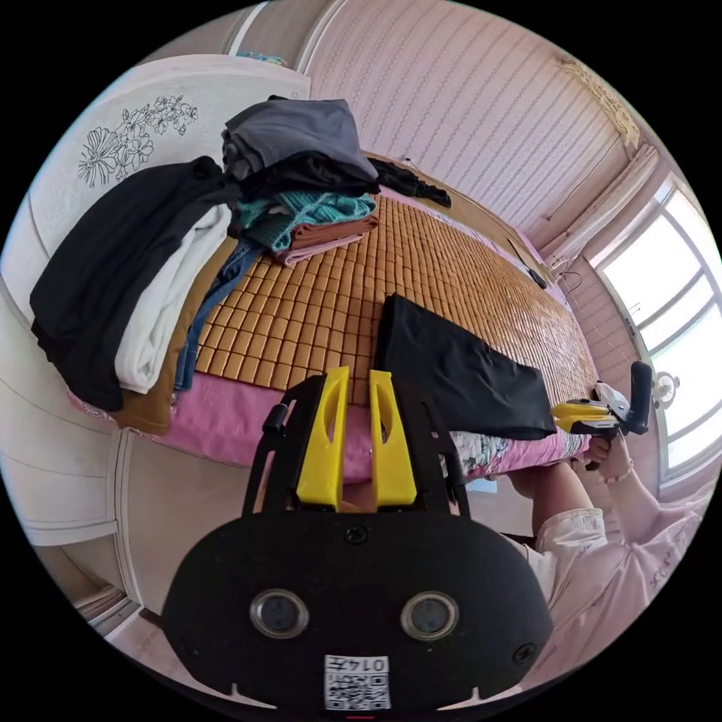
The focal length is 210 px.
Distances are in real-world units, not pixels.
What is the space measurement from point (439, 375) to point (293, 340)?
0.872 feet

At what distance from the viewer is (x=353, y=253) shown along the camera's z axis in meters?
0.495

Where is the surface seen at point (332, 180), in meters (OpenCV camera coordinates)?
(-0.055, -0.315, 0.273)

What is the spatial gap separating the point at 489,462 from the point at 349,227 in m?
0.618

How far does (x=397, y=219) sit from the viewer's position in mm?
684

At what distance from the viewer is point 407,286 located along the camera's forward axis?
51.5 cm

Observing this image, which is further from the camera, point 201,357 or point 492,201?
point 492,201

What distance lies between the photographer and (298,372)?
1.045 feet

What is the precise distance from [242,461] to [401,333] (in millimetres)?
342

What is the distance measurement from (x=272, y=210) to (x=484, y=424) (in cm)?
56.6

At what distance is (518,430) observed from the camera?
0.398m

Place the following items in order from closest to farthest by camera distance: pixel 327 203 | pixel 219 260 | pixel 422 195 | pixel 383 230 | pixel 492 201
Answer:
pixel 219 260, pixel 327 203, pixel 383 230, pixel 422 195, pixel 492 201

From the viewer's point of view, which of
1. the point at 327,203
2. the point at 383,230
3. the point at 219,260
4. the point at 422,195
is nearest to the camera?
the point at 219,260

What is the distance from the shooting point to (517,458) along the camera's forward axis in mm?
422

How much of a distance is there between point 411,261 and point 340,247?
218mm

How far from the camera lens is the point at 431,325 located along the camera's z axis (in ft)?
1.403

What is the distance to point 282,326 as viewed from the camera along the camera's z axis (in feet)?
1.117

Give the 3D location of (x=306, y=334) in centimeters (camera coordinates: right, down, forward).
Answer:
(-9.9, -5.6, 35.1)

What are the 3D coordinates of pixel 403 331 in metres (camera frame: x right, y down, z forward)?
(0.074, -0.068, 0.393)

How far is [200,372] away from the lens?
0.261 m

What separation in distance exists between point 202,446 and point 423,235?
880 mm

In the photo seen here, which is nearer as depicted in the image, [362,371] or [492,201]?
[362,371]

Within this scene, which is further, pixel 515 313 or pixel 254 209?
pixel 515 313
